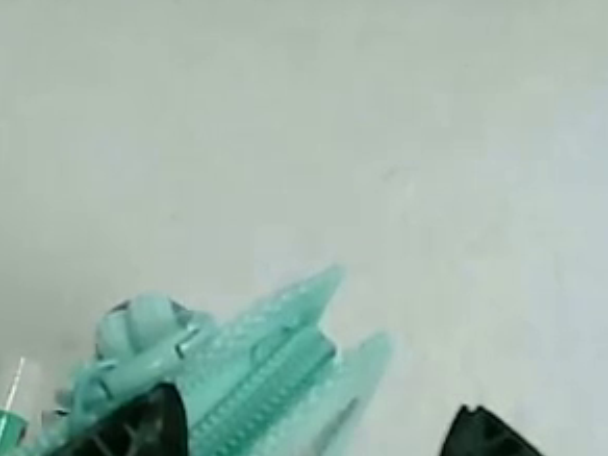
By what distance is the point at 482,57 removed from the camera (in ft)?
1.034

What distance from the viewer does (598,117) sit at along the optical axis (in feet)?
1.013

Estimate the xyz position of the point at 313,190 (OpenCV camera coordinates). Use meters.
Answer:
(0.003, -0.012, 0.301)

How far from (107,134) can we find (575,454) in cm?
17.6

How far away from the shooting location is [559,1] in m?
0.321

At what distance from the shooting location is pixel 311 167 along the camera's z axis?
0.303m

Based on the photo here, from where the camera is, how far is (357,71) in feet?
1.028

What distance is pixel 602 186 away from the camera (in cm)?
30.2

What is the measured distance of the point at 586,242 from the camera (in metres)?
0.296

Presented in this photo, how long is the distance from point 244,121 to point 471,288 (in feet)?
0.296

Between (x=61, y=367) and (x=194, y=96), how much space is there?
0.322ft

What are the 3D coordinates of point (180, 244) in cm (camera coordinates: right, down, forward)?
(-3.9, 0.5, 29.5)

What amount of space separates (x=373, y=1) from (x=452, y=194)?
0.236 feet

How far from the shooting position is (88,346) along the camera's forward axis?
0.285 metres

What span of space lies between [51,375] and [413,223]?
0.122 m

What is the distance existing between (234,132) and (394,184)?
0.054 meters

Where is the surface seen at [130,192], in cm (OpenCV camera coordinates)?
(-5.6, -1.1, 30.1)

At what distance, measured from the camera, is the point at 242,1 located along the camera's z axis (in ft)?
1.053
